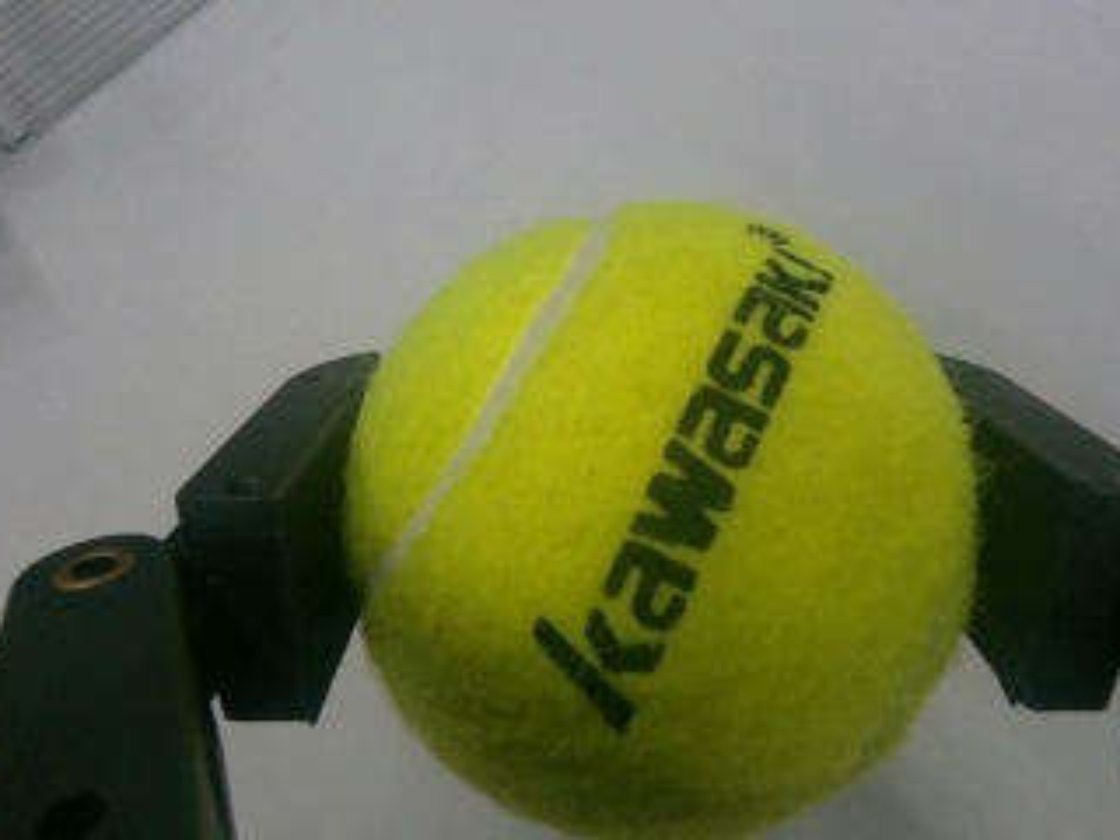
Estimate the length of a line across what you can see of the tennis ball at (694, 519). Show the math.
Real size ≈ 6.1 cm
Opposite edges: (348, 519), (971, 519)
Apparent size = 971 − 348 = 623 px
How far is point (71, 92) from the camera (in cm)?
29.9
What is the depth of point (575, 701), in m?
0.064
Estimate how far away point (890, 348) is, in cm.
7.3
